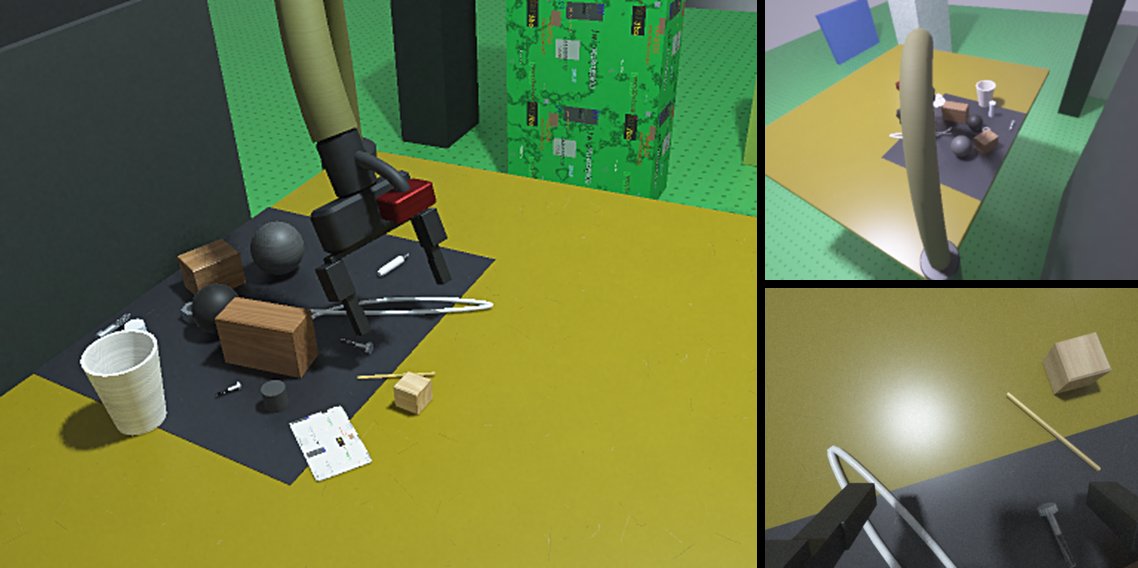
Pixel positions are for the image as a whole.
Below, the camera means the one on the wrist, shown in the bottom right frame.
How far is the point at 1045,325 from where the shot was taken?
0.17m

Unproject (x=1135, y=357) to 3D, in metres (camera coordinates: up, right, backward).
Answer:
(0.051, 0.135, -0.161)

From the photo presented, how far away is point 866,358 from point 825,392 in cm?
4.1

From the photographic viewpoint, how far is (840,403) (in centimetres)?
17.1

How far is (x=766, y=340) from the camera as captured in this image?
18.5cm

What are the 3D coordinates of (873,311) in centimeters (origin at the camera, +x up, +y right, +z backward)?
(9.5, -6.4, -18.3)

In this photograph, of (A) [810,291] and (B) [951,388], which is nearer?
(B) [951,388]

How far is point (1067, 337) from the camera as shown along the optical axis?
0.17 meters

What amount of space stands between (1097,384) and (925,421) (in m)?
0.13

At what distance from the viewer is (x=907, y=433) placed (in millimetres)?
163

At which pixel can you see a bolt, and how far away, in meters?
(1049, 512), 0.135 meters

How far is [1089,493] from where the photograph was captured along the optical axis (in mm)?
106

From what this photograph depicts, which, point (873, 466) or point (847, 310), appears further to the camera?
point (847, 310)

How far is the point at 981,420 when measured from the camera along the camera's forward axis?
0.528 feet

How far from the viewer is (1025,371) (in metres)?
0.17

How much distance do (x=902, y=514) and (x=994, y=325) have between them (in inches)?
6.10

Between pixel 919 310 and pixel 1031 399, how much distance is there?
0.11m

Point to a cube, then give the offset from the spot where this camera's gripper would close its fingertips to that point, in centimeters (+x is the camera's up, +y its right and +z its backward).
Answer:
(1075,363), offset (7.2, 6.2, -2.6)
